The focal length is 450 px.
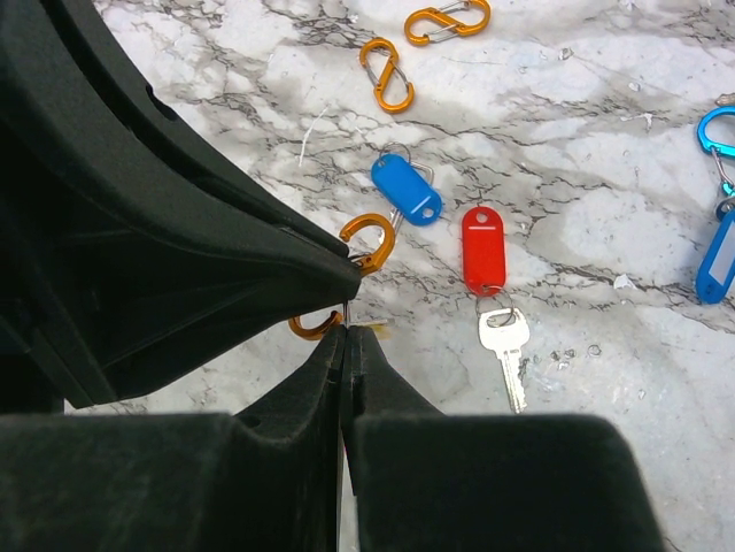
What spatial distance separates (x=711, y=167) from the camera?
0.747 ft

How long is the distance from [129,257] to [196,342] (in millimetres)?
41

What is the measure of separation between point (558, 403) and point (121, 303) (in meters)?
0.198

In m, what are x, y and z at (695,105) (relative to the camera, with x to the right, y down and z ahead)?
(0.171, -0.091, 0.235)

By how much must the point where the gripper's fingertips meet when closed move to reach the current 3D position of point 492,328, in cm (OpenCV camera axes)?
(7.0, 0.8, 8.4)

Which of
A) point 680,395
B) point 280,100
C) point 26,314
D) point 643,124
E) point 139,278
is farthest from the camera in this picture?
point 280,100

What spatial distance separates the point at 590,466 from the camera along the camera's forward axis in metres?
0.032

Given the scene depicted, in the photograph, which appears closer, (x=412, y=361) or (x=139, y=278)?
(x=139, y=278)

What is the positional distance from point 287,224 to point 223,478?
9.9 centimetres

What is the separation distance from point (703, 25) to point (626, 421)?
0.215m

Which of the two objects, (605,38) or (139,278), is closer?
(139,278)

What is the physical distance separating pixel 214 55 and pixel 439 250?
0.670 ft

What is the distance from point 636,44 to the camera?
0.248 m

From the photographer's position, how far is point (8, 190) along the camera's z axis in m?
0.061

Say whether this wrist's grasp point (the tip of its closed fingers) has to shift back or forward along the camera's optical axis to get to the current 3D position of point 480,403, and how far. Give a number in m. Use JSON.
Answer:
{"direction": "forward", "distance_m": 0.079}

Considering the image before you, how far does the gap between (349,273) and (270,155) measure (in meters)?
0.162

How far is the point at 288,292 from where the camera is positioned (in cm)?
13.6

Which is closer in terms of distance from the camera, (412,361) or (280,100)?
(412,361)

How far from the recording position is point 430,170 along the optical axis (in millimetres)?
256

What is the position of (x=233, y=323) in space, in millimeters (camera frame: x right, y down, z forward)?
(-41, 14, 137)

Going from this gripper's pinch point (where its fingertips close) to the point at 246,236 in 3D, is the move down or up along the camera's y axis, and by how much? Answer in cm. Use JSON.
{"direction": "up", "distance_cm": 2.8}

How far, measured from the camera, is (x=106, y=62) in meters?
0.080

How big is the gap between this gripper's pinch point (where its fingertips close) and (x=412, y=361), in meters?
0.098

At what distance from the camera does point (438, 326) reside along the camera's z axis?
0.240 metres

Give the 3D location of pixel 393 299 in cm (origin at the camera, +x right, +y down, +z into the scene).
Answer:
(1.3, 1.2, 24.7)

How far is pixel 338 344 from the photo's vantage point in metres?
0.122

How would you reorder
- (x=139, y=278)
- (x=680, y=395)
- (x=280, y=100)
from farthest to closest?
(x=280, y=100) → (x=680, y=395) → (x=139, y=278)
